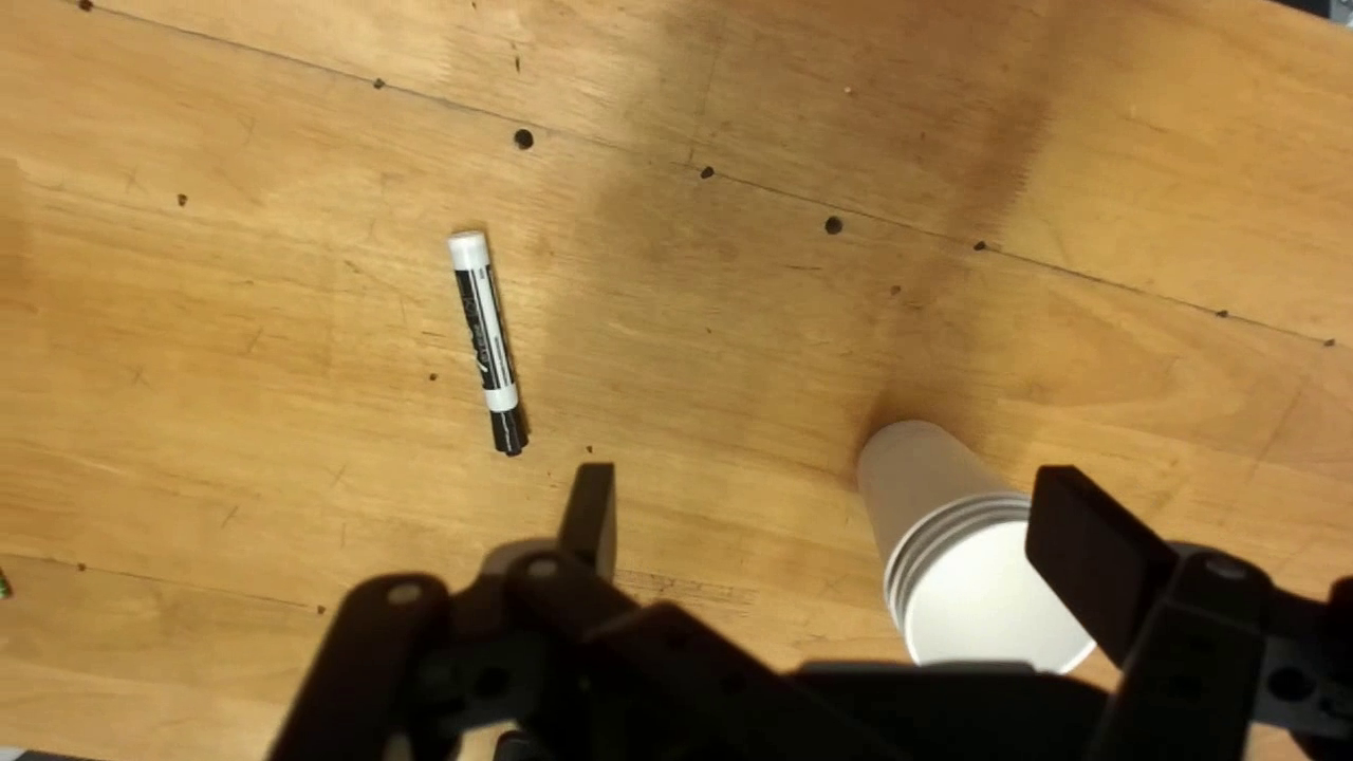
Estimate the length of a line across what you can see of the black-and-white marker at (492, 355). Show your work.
Physical size ~ 12.1 cm
Edges: (465, 231), (514, 455)
Size in the image = sqrt((514 - 465)**2 + (455 - 231)**2) = 229 px
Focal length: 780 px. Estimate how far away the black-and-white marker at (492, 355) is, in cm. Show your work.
Distance = focal length * physical size / size in the image = 780 * 12.1 / 229 = 41.2 cm
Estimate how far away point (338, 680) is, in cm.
9.1
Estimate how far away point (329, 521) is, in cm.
44.3
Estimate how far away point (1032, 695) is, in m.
0.091
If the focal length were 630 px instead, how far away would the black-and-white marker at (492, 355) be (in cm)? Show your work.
Distance = focal length * physical size / size in the image = 630 * 12.1 / 229 = 33.3 cm
